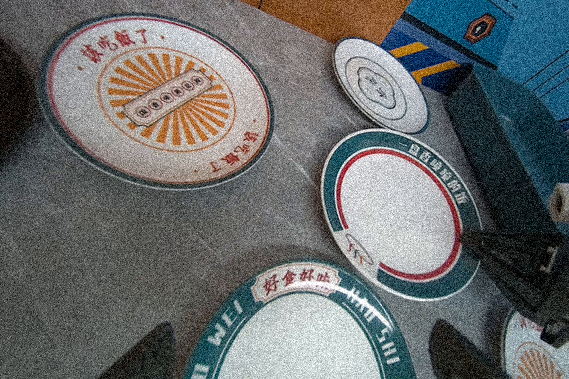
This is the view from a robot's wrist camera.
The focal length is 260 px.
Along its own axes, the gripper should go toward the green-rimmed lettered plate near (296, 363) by 0.3 in to the left and 4.2 in down.
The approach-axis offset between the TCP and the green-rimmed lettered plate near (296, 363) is 2.2 in.
